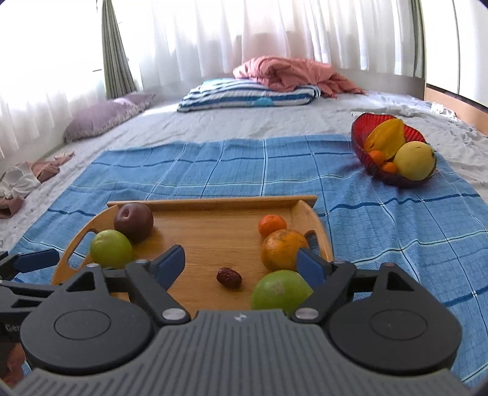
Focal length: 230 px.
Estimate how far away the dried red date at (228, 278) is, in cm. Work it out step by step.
Real size: about 2.9 cm
Edge pixels: (217, 272), (240, 284)
Size in pixels = sqrt((240 - 217)^2 + (284 - 272)^2) = 26 px
Depth = focal length * real size / size in pixels = 230 * 2.9 / 26 = 25.7 cm
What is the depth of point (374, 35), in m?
1.10
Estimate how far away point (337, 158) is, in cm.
48.0
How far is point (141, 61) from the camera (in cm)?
142.2
